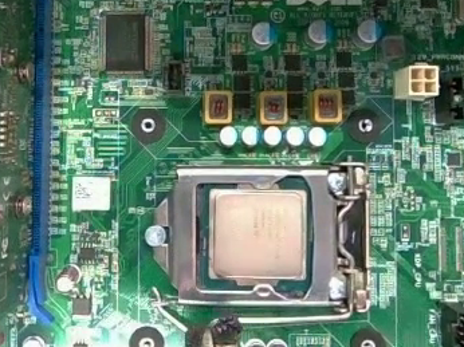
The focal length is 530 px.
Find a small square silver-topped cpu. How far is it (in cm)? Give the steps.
Position in the image: (256, 240)
Edge pixels: (209, 236), (306, 236)
Span in pixels = 306 − 209 = 97 px
Real span ≈ 3.2 cm
Distance = focal length × real span / span in pixels = 530 × 3.2 / 97 = 17.5 cm
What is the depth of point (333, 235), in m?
0.178
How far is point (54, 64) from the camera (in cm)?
18.8
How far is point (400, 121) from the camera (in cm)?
18.3
